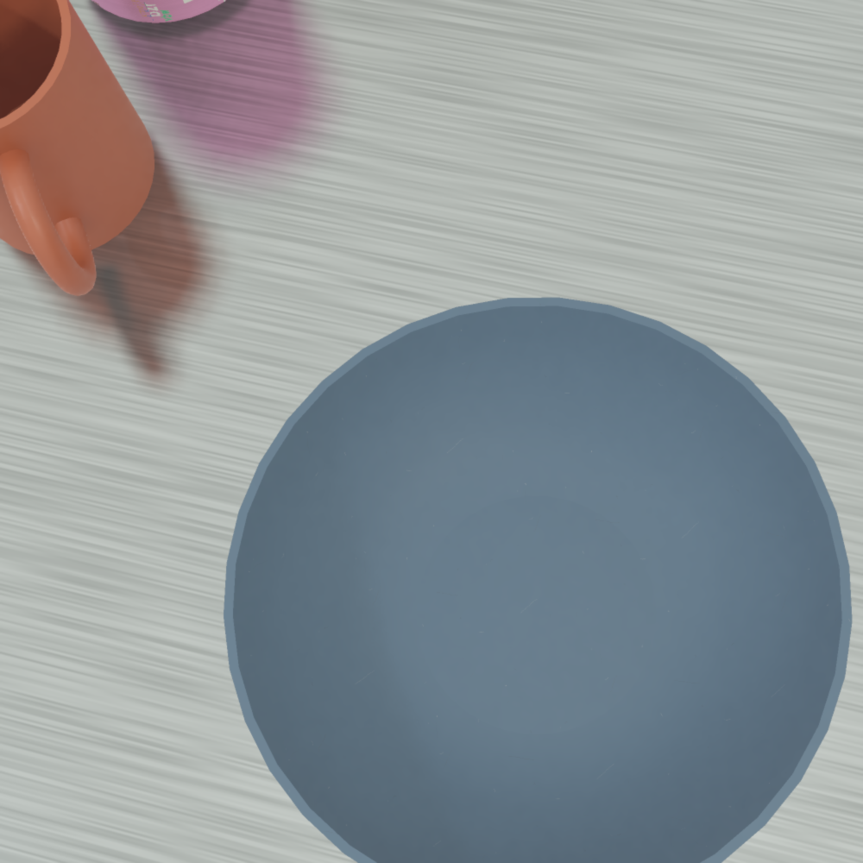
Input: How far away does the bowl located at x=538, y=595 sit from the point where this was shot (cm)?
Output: Approx. 50.0 centimetres
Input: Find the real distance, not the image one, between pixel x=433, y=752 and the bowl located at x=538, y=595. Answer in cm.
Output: Approx. 6.3 centimetres
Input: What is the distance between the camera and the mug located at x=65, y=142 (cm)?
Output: Approx. 48.9 centimetres
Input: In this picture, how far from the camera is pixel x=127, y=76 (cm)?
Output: Approx. 57.2 centimetres
